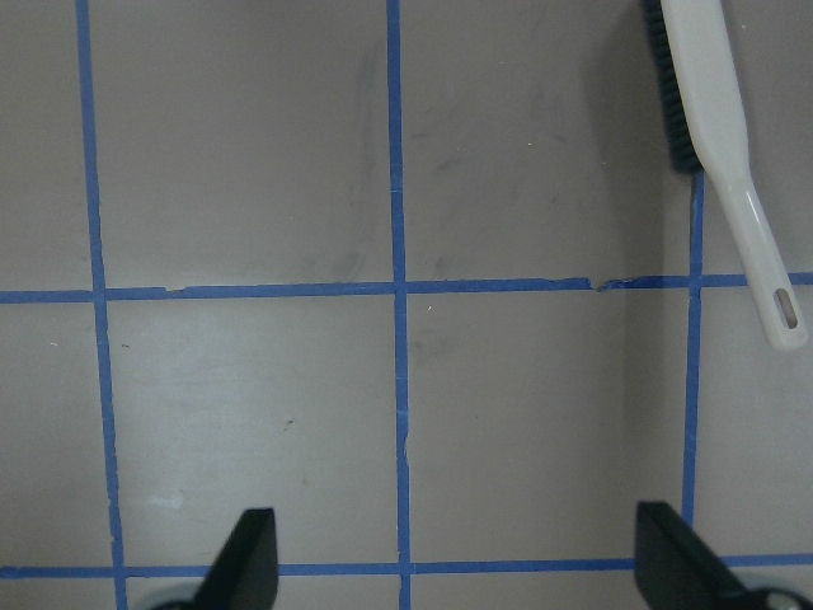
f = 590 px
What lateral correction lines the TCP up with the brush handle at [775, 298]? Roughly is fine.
right by 9 inches
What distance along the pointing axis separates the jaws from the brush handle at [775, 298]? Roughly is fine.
roughly 9 inches
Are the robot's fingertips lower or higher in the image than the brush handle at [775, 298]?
lower
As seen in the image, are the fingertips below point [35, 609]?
no
